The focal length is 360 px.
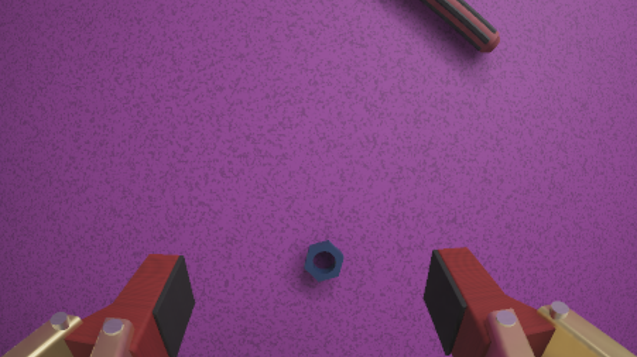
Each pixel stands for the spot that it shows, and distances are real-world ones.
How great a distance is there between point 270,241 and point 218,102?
0.231ft

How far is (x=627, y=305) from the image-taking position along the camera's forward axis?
172 mm

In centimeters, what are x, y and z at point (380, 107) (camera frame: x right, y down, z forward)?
(2.9, -3.3, 16.7)

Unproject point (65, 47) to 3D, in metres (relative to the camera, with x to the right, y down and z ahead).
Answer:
(-0.142, -0.076, 0.163)

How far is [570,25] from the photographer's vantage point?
0.554 feet

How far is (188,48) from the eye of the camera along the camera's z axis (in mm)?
164

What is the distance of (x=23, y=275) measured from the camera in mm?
163

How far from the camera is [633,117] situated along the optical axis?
170mm

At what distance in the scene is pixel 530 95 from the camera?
0.553ft

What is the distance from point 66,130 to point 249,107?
10.4cm

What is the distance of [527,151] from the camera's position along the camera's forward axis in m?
0.17

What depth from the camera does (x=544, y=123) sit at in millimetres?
169

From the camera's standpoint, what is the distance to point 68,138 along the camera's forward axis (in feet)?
0.54

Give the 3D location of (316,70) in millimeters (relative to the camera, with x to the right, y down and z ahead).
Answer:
(0, -50, 166)

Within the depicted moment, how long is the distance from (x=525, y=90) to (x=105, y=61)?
0.22 meters

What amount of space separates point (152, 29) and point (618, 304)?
32.3 cm

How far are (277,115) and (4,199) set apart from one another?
0.576ft
